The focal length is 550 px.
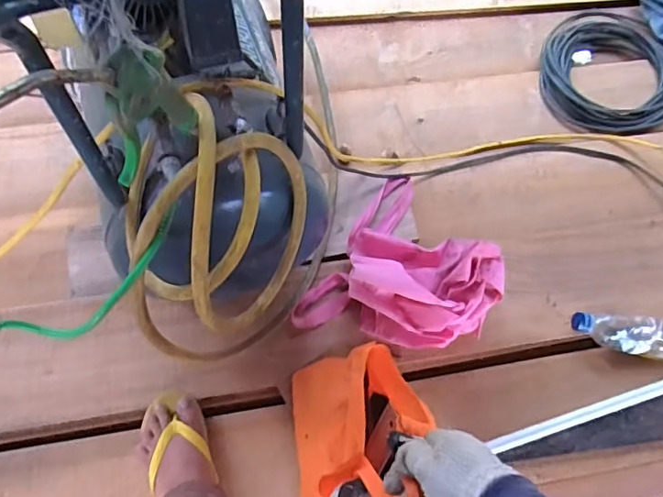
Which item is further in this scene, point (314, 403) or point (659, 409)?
point (659, 409)

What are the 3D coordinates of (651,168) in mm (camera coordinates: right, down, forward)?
(631, -159, 1108)

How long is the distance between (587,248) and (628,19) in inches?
23.79

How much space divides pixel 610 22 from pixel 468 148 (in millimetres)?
491

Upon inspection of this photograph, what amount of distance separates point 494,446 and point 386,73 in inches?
30.20

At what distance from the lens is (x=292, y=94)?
1.692 feet

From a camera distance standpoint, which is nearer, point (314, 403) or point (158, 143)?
point (158, 143)

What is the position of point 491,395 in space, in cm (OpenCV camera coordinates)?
(26.1, 23.9, 90.1)

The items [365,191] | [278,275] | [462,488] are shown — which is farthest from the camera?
[365,191]

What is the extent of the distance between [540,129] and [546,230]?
23.3cm

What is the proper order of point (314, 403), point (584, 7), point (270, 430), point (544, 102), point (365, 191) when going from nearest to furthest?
point (314, 403) → point (270, 430) → point (365, 191) → point (544, 102) → point (584, 7)

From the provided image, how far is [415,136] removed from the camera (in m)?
1.106

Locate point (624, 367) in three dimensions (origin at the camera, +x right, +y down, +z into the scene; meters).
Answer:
(0.500, 0.203, 0.955)

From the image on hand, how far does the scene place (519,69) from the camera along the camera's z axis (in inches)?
48.03

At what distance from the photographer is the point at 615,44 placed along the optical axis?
48.50 inches

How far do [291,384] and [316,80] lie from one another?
22.98 inches

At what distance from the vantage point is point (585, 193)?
3.509 feet

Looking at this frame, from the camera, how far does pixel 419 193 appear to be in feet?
3.344

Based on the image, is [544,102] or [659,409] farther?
[544,102]

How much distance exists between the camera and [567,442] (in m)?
0.891

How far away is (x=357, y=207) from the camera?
1004 mm

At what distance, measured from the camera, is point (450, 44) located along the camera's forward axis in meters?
1.217

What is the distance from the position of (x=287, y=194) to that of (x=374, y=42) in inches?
27.12
